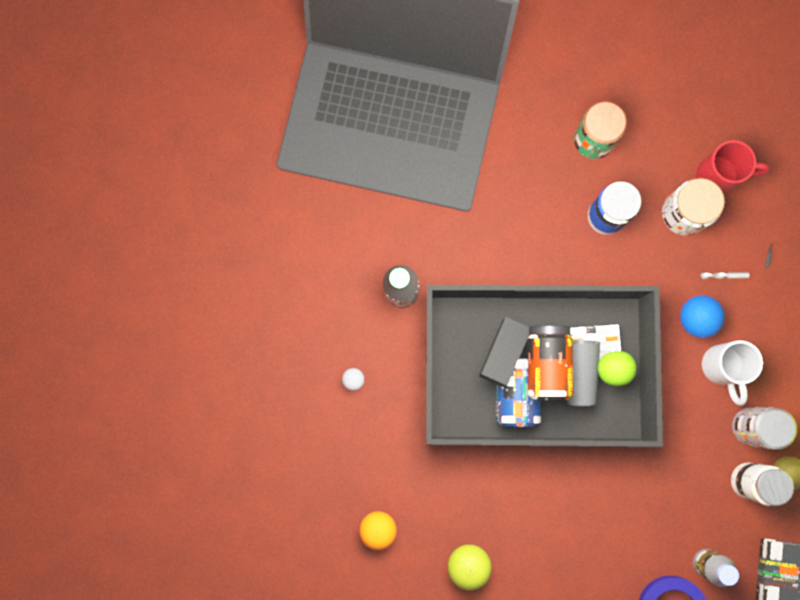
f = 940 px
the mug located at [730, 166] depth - 1.7 m.
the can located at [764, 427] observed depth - 1.5 m.
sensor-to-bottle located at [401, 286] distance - 1.5 m.
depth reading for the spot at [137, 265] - 1.7 m.
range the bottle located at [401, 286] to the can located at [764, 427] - 0.6 m.
